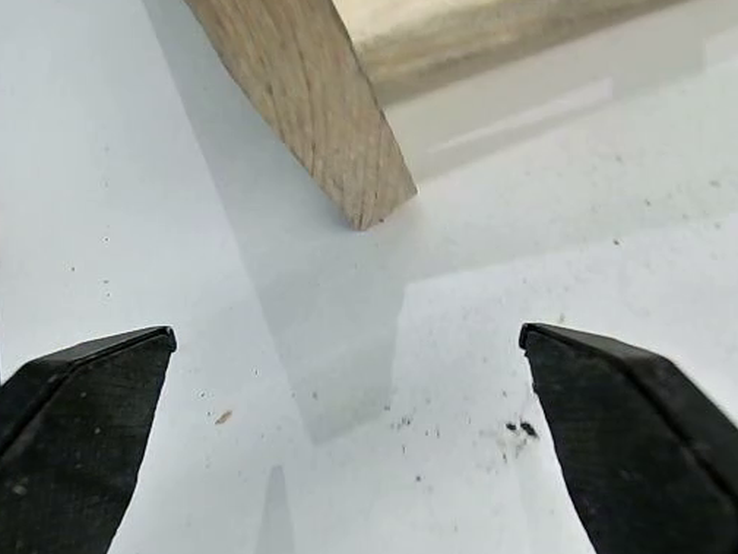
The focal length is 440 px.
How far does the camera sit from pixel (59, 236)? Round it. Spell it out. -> Nineteen centimetres.
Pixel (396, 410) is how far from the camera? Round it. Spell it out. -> Fourteen centimetres.
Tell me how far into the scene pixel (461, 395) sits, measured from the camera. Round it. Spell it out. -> Thirteen centimetres.
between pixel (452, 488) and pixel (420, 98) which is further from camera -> Pixel (420, 98).
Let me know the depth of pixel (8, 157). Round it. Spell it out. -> Twenty-one centimetres.
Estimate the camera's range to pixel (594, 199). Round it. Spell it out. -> Fourteen centimetres.
